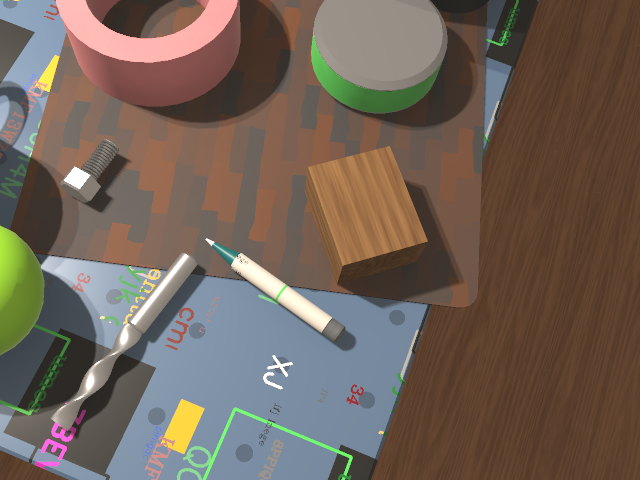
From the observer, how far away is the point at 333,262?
439mm

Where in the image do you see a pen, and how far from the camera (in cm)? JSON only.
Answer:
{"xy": [281, 292], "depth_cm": 43.1}

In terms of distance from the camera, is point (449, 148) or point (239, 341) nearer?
point (239, 341)

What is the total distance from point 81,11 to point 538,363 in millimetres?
833

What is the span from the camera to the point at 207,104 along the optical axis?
1.590 ft

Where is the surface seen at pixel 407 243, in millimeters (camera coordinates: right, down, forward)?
(49, 2, 424)

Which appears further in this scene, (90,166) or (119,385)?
(90,166)

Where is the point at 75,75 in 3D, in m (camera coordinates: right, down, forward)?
(-0.156, -0.105, 0.485)

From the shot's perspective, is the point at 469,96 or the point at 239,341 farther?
the point at 469,96

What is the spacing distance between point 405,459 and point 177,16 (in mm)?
703

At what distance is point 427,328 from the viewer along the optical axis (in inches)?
42.57

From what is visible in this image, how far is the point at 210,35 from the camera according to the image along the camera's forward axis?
44.7 centimetres

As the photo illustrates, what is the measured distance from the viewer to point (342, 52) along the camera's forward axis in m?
0.465

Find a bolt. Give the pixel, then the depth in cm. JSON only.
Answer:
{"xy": [89, 172], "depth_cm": 44.5}

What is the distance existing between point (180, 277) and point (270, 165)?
3.67 inches

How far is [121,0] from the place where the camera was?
0.509 m

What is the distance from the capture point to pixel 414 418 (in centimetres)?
103.3

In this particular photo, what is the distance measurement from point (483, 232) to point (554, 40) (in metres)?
0.387

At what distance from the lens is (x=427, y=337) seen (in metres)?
1.076
